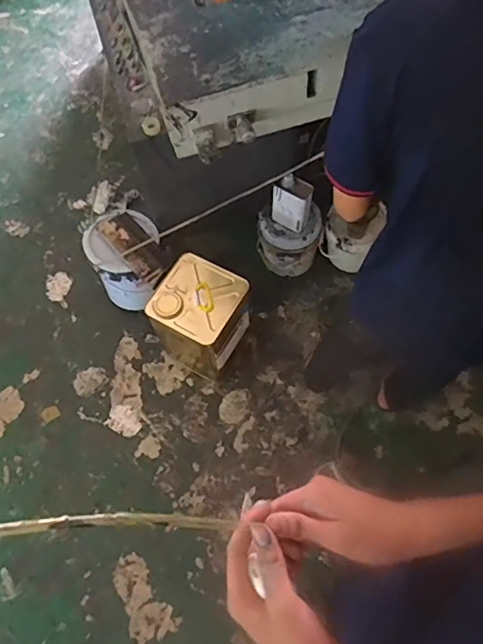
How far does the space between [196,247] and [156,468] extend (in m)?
0.803

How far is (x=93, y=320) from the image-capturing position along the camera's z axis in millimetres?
1894

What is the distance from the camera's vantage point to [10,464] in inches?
67.30

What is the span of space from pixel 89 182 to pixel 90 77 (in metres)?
0.587

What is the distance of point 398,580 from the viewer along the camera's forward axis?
0.533 metres

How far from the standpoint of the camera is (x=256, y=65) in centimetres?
125.6

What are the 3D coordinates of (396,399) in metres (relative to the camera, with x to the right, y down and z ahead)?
(0.514, 0.255, 1.714)

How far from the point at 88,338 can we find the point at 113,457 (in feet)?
1.475

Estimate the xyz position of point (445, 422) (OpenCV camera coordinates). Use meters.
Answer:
(0.661, 0.326, 1.682)

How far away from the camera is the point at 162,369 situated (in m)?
1.797

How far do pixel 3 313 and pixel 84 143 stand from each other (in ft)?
2.713

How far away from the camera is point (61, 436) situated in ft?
5.704

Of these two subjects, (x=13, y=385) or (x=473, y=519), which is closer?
(x=473, y=519)

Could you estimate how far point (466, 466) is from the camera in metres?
1.628

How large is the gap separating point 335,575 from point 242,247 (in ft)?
4.758

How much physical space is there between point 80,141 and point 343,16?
1320 mm

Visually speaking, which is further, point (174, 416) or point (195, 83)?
point (174, 416)

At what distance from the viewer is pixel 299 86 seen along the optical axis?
1.274 m

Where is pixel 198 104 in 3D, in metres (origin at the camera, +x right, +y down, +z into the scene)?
(-0.102, -0.525, 1.248)

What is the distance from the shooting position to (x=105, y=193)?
2094 millimetres

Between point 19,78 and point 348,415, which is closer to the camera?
point 348,415

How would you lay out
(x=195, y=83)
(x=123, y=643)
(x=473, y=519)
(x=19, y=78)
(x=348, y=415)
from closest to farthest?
(x=473, y=519) < (x=195, y=83) < (x=123, y=643) < (x=348, y=415) < (x=19, y=78)

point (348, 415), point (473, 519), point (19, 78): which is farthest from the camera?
point (19, 78)
